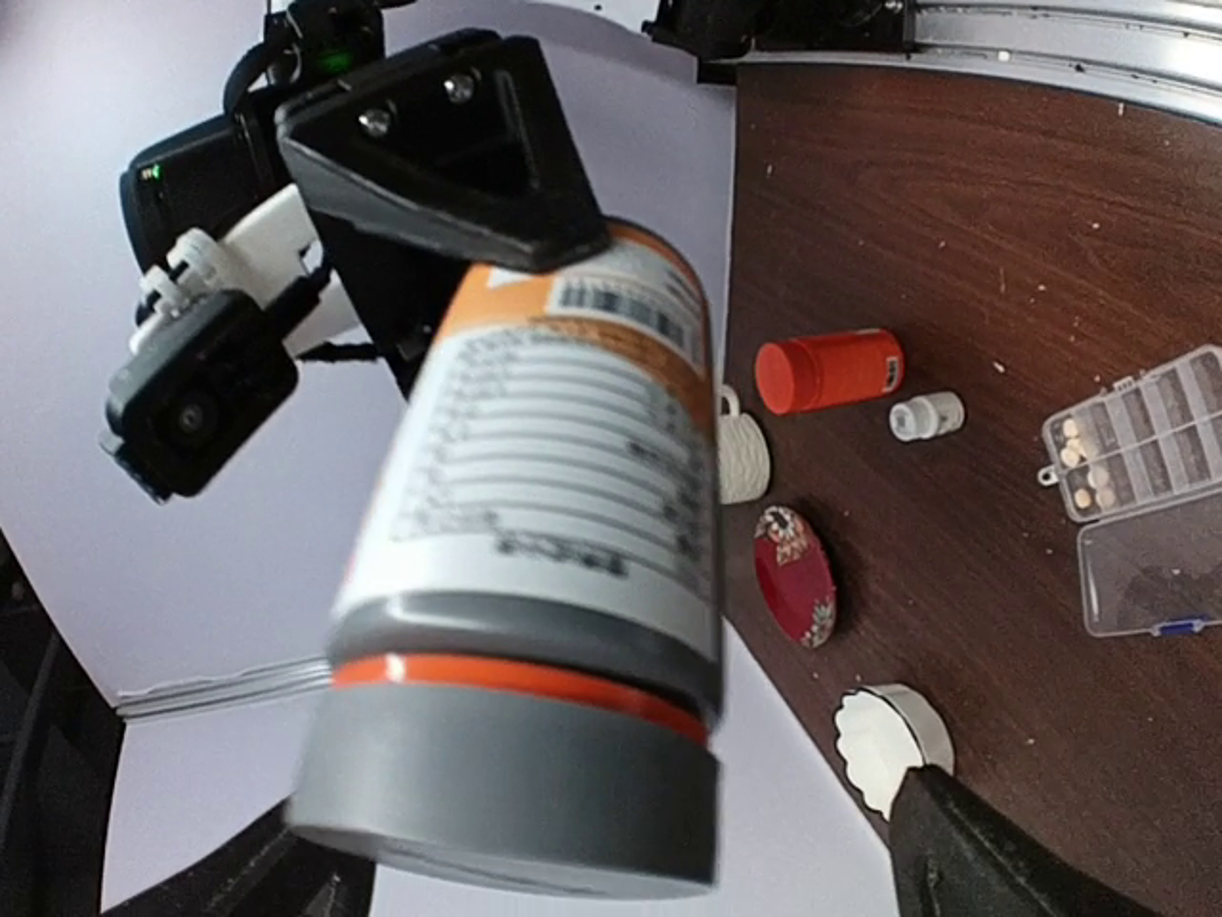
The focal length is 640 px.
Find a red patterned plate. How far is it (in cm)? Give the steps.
Location: (791, 562)
Endpoints: (771, 507), (817, 647)
Size in pixels = sqrt((817 - 771)^2 + (647 - 507)^2) = 147 px
True size ≈ 15.7 cm
Distance from the camera = focal length * true size / size in pixels = 640 * 15.7 / 147 = 68.4 cm
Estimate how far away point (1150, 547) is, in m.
0.28
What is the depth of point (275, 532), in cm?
71.8
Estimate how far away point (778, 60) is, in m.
0.49
